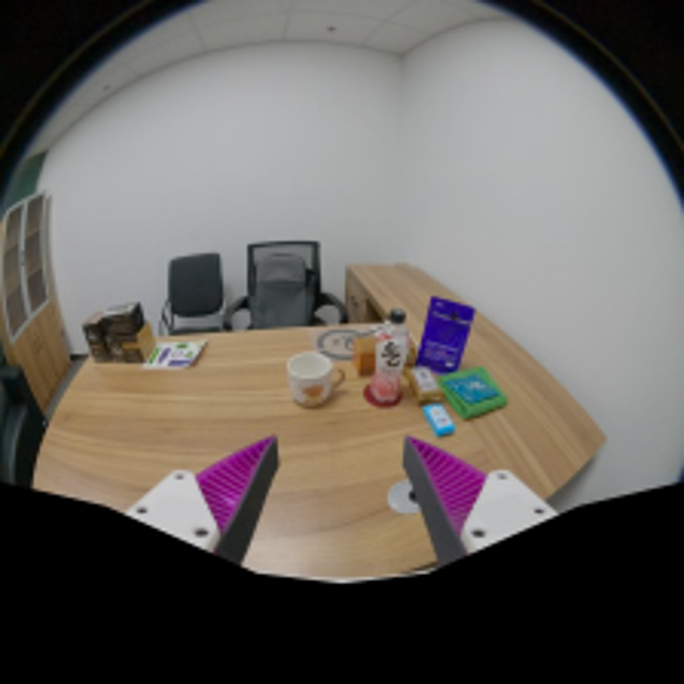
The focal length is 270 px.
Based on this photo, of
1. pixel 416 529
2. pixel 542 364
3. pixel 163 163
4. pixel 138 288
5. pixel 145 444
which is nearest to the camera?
pixel 416 529

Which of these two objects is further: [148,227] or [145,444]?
[148,227]

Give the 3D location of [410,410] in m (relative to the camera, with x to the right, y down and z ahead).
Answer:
(0.151, 0.154, 0.567)

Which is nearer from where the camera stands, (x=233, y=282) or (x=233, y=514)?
(x=233, y=514)

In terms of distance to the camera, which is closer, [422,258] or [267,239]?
[422,258]

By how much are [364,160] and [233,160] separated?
899 millimetres

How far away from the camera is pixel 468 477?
0.326 feet

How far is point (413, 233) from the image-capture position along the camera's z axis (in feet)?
5.343

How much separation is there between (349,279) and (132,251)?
1633mm

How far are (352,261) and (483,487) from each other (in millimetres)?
1929

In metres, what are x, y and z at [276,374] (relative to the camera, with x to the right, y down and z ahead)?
(-0.166, 0.083, 0.654)

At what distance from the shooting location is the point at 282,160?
1.435 m

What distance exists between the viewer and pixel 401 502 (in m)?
0.372

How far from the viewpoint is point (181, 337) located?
773 mm

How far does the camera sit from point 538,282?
758mm

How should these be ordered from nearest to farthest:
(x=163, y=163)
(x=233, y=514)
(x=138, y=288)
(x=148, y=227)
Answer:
(x=233, y=514), (x=163, y=163), (x=148, y=227), (x=138, y=288)

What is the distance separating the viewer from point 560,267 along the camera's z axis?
0.643 m

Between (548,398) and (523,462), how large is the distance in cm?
28.9

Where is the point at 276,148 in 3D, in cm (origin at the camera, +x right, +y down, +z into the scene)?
(-43.7, -127.4, 138.0)

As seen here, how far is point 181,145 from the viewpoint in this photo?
3.812 ft

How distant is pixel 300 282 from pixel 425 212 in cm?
87.2

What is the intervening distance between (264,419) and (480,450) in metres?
0.453

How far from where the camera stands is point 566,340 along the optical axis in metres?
0.659
